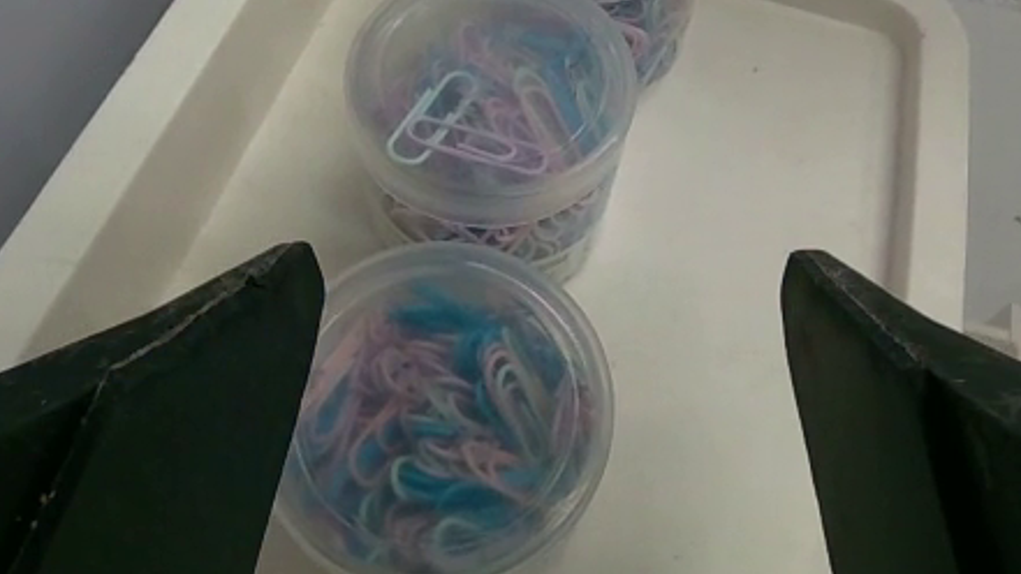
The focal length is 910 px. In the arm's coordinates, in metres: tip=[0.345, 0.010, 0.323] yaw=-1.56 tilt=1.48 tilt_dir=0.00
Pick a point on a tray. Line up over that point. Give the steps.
Tray: at (806, 123)
Going straight down, the gripper lands at: (539, 309)
Error right in the picture: about 0.075 m
Error up in the picture: about 0.081 m
Picture right, in the arm's axes = (cos(yaw), sin(yaw)) = (cos(-1.56), sin(-1.56)) = (0.011, -1.000)
Picture up, in the arm's axes = (-sin(yaw), cos(yaw)) = (1.000, 0.011)
Move = error right * picture right + error up * picture up = 0.075 * (0.011, -1.000) + 0.081 * (1.000, 0.011) = (0.082, -0.074) m
Target = tip + move = (0.345, 0.010) + (0.082, -0.074) = (0.427, -0.064) m
Length of the move = sqrt(0.082^2 + (-0.074)^2) = 0.110 m
Lined up to begin with (within 0.02 m)? 0.110 >= 0.02, so no
